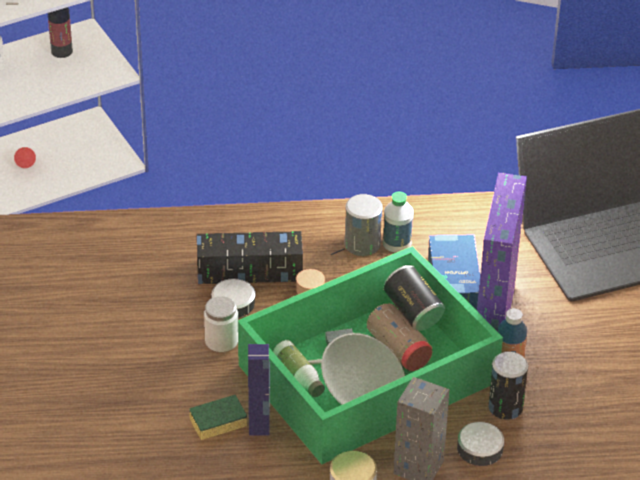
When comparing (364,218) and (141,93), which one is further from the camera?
(141,93)

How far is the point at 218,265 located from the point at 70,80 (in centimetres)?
158.4

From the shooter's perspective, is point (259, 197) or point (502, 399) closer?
point (502, 399)

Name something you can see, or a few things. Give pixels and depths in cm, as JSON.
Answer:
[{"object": "bottle", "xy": [299, 367], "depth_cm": 381.6}, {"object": "box", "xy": [249, 257], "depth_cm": 400.8}]

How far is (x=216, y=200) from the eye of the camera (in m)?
5.586

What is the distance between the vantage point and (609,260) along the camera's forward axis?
161.44 inches

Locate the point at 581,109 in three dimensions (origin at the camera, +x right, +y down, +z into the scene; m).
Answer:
(0.767, -0.383, 5.909)

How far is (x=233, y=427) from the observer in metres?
3.750

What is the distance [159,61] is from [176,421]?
2.457 meters

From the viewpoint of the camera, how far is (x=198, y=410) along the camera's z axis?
12.313ft

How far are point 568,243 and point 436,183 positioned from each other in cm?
153.6

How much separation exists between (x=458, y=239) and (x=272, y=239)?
0.377 m

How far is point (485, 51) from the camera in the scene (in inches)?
240.72

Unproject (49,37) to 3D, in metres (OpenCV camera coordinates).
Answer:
(-0.751, -0.562, 5.595)

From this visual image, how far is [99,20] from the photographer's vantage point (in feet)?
20.369

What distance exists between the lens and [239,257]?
157.73 inches

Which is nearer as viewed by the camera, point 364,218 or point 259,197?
point 364,218

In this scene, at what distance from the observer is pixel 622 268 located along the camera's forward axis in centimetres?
408.3
